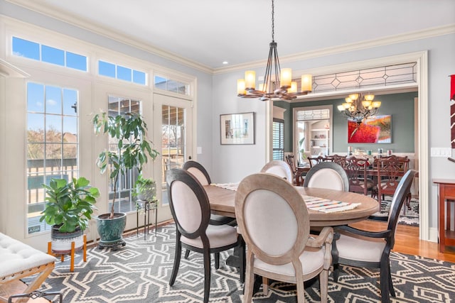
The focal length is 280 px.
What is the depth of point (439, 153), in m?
3.502
